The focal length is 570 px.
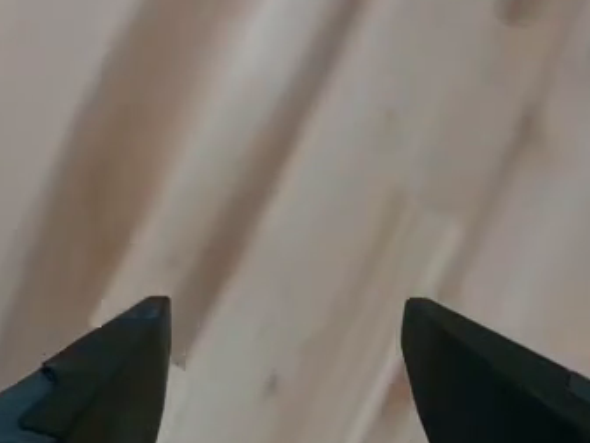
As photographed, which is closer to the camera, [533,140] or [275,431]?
[275,431]

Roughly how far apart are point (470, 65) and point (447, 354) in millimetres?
202

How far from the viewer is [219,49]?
233 millimetres

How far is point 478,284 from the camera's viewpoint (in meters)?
0.268

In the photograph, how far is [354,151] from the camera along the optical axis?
250mm

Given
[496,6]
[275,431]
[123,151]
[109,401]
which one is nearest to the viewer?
[109,401]

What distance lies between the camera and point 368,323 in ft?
0.831

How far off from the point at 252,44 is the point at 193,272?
98 millimetres

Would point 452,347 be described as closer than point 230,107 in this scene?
Yes

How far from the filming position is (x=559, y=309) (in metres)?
0.280

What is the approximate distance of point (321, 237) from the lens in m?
0.246

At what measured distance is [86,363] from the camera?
2.86 inches

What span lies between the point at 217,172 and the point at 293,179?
0.106 ft

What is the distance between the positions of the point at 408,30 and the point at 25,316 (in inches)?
7.94

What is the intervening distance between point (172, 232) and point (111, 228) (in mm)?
25

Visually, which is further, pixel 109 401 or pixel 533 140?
pixel 533 140

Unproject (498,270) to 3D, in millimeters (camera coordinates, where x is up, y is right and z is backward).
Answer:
(-23, 93, -270)

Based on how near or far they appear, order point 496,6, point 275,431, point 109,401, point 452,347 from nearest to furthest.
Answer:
point 109,401
point 452,347
point 275,431
point 496,6

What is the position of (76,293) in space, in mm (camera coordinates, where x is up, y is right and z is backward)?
(-29, -87, -219)

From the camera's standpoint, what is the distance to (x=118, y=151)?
0.728 ft

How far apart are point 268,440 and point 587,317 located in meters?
0.164

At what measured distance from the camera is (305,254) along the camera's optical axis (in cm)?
24.5

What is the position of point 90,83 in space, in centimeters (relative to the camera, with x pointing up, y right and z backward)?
(5.5, -8.1, -21.9)
